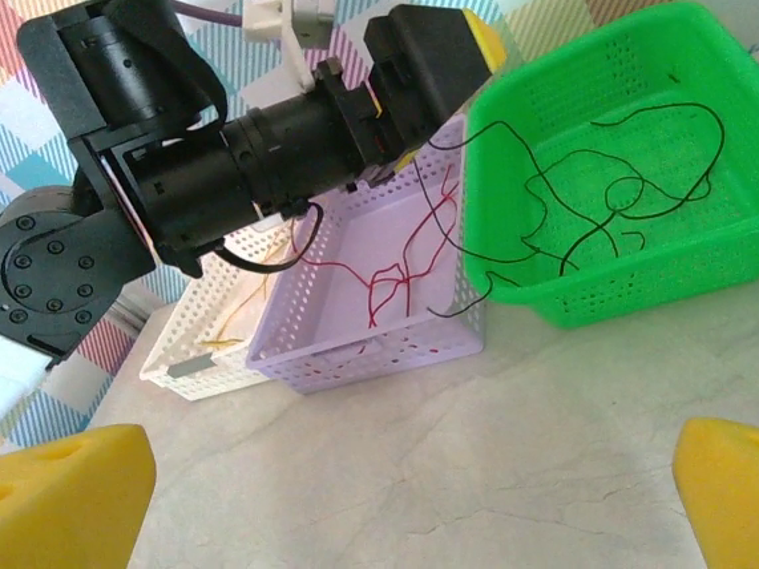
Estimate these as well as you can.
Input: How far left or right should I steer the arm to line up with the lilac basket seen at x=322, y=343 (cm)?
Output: 8.2 cm to the left
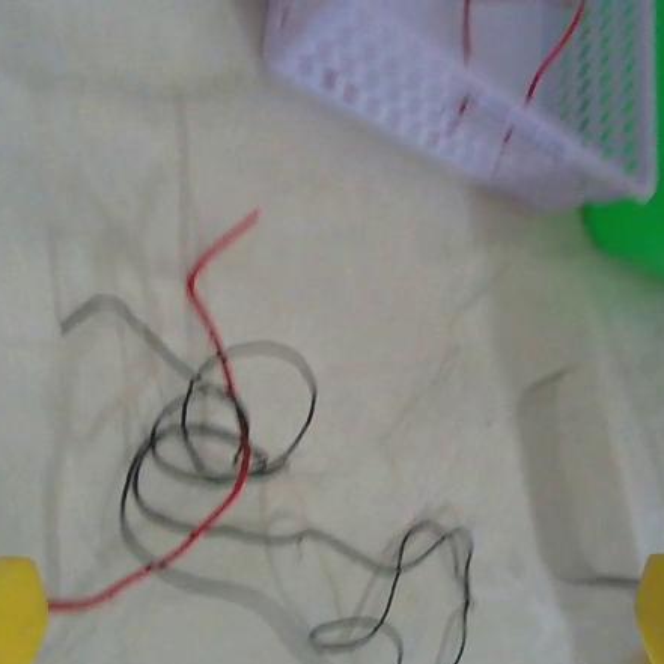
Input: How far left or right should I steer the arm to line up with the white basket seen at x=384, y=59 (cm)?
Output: 2.3 cm to the right
